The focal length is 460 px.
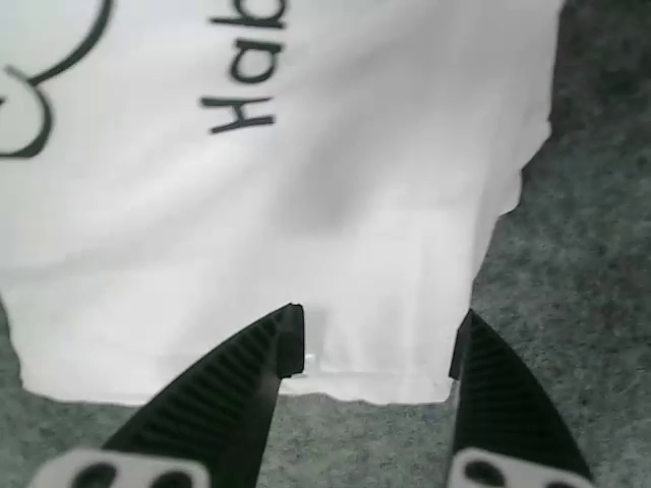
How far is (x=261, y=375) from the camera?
100 millimetres

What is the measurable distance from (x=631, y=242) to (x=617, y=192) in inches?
0.85

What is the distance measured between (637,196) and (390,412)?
0.417ft

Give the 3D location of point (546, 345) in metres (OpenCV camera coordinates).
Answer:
(0.084, 0.040, 0.184)

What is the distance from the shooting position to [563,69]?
0.136m

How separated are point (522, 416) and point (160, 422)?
0.222 feet

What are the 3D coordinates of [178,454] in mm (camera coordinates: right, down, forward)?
(-27, 36, 79)

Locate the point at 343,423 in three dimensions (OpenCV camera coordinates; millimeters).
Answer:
(3, 80, 205)

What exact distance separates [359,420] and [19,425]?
154 mm

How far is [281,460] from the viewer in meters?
0.216

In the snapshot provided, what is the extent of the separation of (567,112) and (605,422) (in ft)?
0.473

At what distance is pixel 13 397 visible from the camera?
199 millimetres

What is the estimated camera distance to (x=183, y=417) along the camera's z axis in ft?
0.283

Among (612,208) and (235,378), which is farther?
(612,208)

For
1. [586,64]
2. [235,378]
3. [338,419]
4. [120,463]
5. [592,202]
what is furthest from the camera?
[338,419]

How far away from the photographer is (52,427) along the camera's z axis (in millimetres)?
207

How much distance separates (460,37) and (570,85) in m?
0.039

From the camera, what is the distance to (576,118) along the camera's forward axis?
142 millimetres

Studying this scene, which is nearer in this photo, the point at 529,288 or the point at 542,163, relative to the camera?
the point at 542,163

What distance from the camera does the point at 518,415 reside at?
8.8cm

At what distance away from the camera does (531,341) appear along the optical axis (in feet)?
0.600

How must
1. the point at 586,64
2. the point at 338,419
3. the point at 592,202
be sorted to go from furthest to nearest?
the point at 338,419 > the point at 592,202 > the point at 586,64
